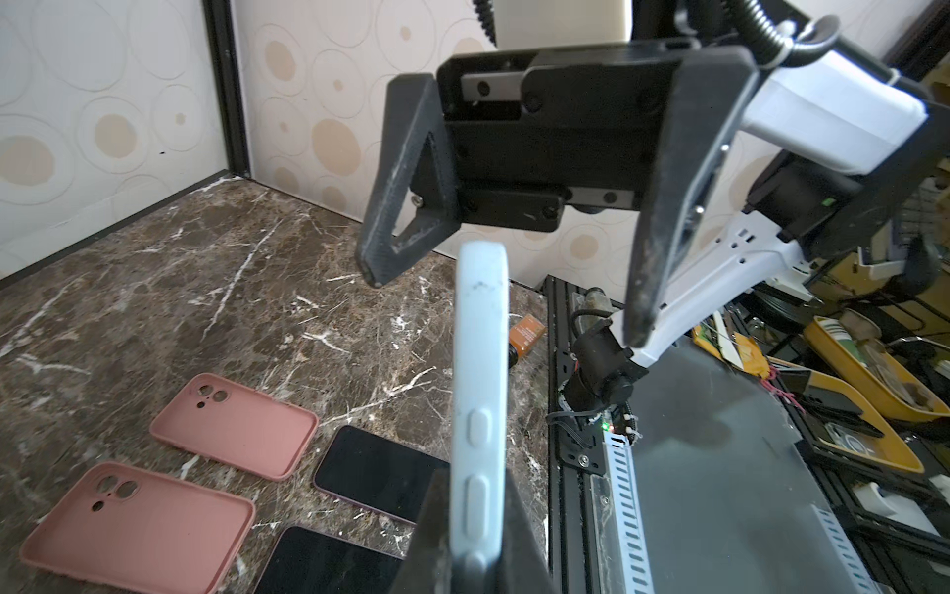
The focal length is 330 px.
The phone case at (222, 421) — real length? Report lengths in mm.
153

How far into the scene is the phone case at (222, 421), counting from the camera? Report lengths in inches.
14.5

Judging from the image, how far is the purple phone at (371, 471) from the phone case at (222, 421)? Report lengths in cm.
17.1

